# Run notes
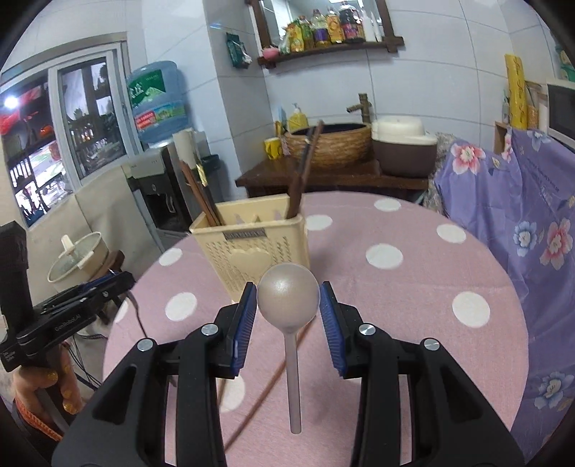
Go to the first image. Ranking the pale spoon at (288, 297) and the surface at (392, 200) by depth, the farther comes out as the surface at (392, 200).
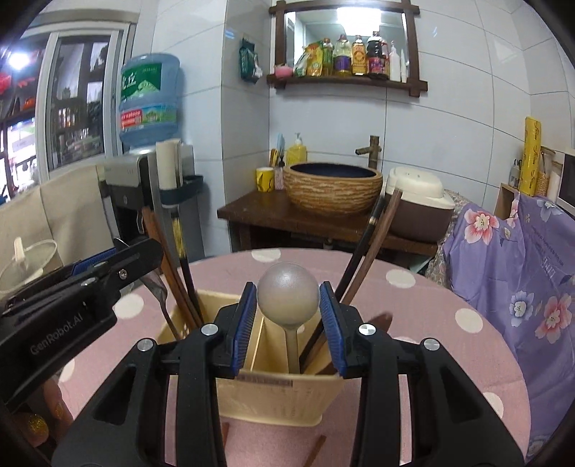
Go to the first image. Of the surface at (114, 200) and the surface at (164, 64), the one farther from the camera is the surface at (114, 200).
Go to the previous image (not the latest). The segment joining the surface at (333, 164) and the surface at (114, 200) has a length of 103.4 cm.
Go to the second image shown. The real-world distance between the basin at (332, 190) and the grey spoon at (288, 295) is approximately 59.3 cm.
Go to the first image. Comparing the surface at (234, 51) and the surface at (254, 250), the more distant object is the surface at (234, 51).
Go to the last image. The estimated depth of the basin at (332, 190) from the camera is 66.5 cm.
